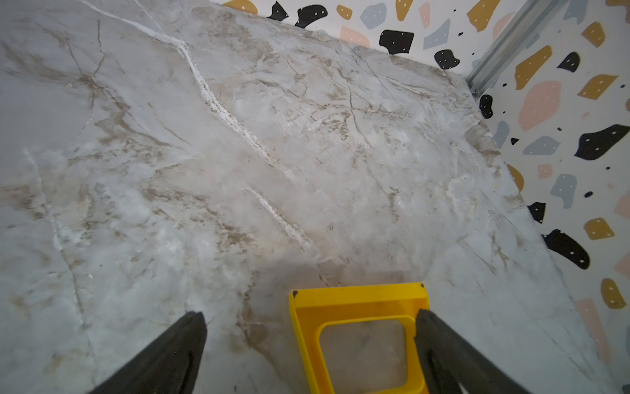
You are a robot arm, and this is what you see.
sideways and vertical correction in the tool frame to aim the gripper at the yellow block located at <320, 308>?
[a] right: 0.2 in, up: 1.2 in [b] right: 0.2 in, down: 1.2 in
[b]
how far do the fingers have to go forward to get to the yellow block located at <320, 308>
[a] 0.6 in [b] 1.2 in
[b]
